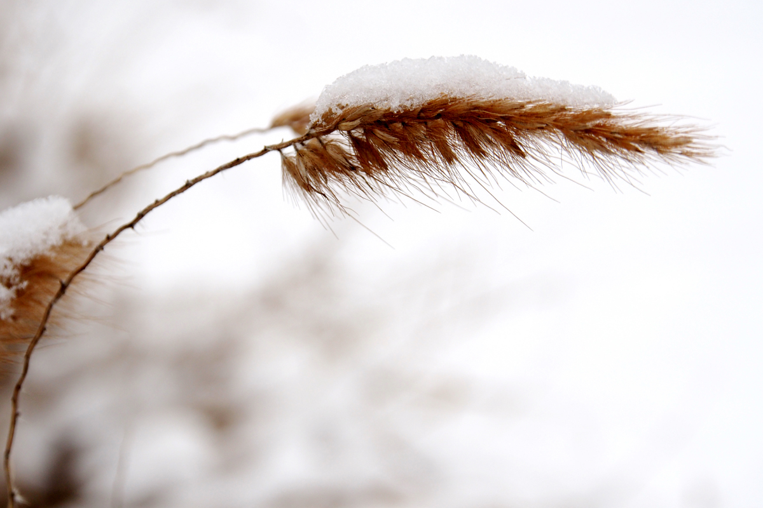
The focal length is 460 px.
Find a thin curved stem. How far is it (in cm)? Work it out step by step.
Location: (168, 156)
Edges: (74, 206), (271, 127)
Span in pixels = sqrt((271 - 74)^2 + (206 - 127)^2) = 212 px
Actual span ≈ 4.5 cm
Depth = focal length * actual span / span in pixels = 460 * 4.5 / 212 = 9.8 cm
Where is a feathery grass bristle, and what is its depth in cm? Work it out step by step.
Location: (474, 147)
Edges: (281, 156), (702, 134)
Span in pixels = sqrt((702 - 281)^2 + (156 - 134)^2) = 422 px
Actual span ≈ 7.2 cm
Depth = focal length * actual span / span in pixels = 460 * 7.2 / 422 = 7.8 cm
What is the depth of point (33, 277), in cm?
9.2
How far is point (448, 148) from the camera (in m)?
0.080
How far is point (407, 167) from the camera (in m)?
0.082
